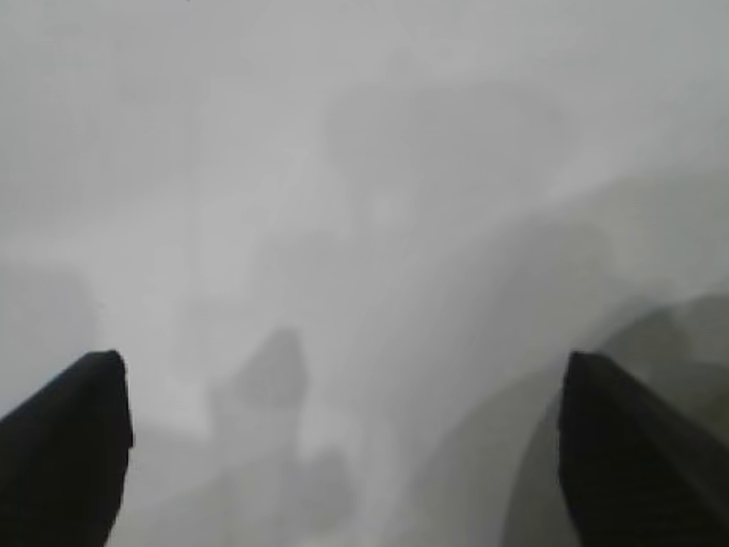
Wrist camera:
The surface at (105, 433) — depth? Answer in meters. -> Approx. 0.111 meters
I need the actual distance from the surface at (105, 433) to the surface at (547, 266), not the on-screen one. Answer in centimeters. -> Approx. 22.0 centimeters
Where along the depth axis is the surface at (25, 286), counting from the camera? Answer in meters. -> Approx. 0.243 meters
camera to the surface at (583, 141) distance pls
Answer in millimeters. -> Approx. 318 millimeters
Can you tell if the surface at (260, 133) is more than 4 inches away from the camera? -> Yes
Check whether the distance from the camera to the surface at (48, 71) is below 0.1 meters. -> No
